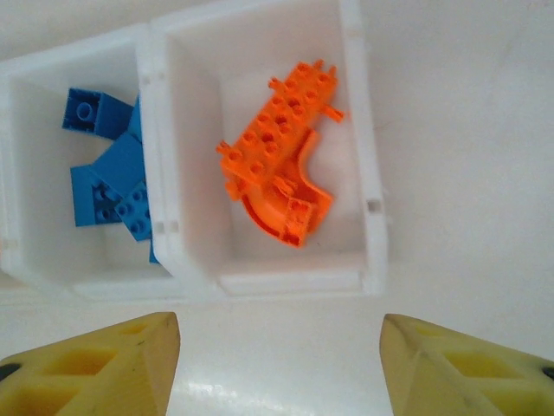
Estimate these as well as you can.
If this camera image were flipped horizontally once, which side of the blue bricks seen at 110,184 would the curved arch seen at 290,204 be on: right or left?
left
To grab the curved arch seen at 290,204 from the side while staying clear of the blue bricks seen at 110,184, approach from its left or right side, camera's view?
right
